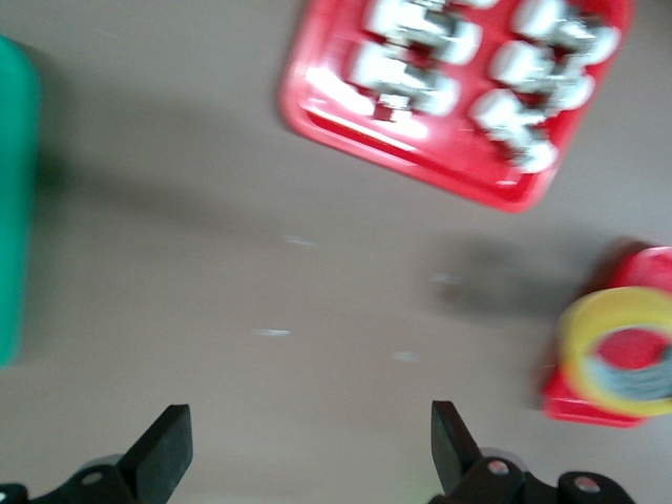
The forward distance from the fingertips along the tool axis to the green tray near (19,88) is 18.6 cm.
The side of the gripper that the green tray near (19,88) is on is the left.
In the tool frame, the up-or-down offset from the tool line to the green tray near (19,88) is 18.5 cm up.
